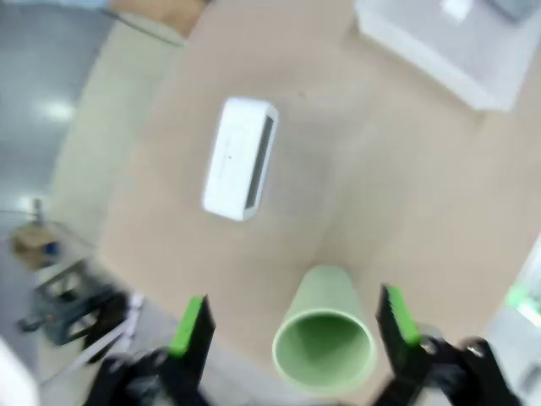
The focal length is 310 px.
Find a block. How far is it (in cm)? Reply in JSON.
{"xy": [241, 159], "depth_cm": 32.4}
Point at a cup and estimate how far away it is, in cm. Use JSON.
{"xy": [325, 343], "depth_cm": 31.3}
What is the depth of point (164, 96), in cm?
40.8
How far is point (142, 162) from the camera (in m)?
0.423
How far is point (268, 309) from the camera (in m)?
0.413
